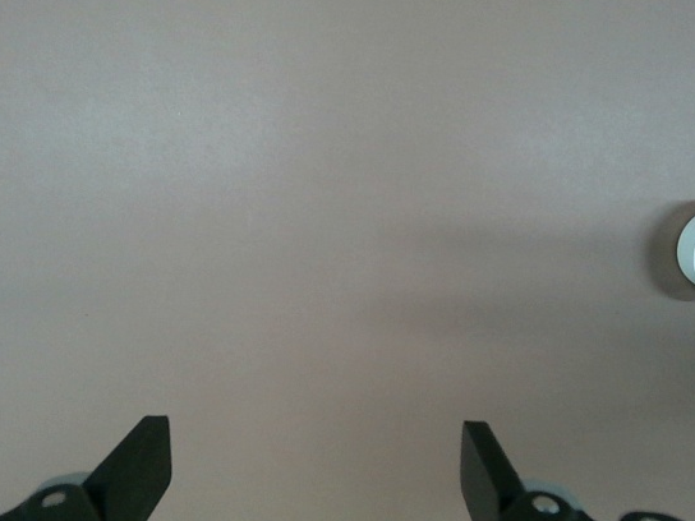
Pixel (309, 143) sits 549 mm from the camera.
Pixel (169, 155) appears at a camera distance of 547 mm.
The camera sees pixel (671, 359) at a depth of 592 mm.
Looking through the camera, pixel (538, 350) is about 587 mm away.
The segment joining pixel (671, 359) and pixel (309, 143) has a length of 501 mm.
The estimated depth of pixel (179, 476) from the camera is 603 mm.
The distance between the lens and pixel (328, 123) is 546 mm.
